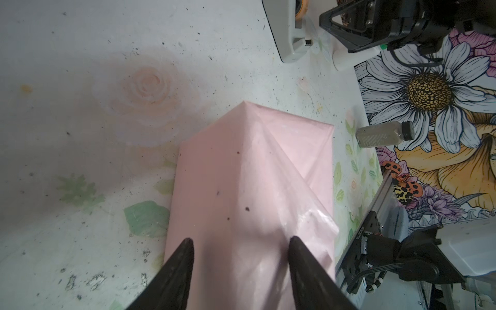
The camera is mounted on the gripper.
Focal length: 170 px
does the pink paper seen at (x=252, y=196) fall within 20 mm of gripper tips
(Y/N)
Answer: N
